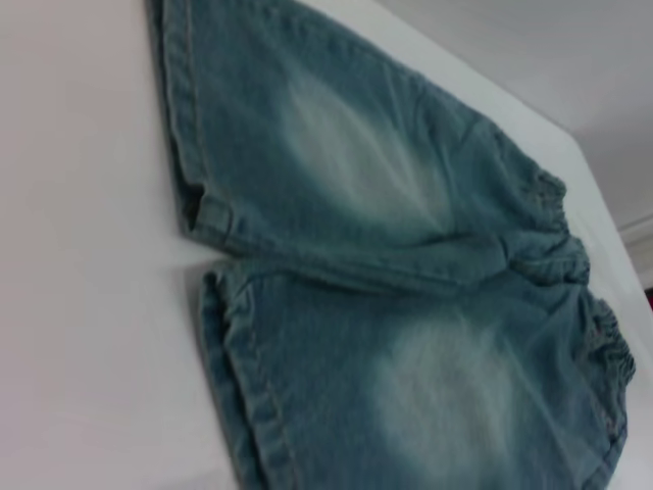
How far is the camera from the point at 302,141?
13.98 inches

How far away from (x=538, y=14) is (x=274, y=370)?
504 millimetres

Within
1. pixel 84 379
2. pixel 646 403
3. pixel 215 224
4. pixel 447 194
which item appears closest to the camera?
pixel 84 379

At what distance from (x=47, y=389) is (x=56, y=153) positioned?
0.292 ft

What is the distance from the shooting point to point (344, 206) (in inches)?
14.13

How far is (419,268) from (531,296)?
0.547ft

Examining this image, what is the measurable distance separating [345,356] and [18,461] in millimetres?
155

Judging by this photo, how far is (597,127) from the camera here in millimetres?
895

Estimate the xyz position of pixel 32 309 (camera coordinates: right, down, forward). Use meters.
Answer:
(-0.092, 0.020, 0.202)

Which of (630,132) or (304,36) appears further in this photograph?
(630,132)

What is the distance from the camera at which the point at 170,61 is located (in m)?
0.299

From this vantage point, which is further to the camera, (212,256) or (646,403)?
(646,403)

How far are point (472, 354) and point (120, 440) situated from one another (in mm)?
246

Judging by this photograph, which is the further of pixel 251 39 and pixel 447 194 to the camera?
pixel 447 194

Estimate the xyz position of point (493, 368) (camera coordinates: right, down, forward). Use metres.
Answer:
(0.112, 0.078, 0.405)

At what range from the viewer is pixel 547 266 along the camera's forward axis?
0.513 m

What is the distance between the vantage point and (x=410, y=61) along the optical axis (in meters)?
0.548

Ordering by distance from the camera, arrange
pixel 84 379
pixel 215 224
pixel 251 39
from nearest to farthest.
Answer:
pixel 84 379, pixel 215 224, pixel 251 39

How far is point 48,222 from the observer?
219 mm

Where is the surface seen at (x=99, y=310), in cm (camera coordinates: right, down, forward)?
(-7.7, 2.2, 21.9)

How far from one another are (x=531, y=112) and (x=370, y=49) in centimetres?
39.0

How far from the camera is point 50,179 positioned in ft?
0.745

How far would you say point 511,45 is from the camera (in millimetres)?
653
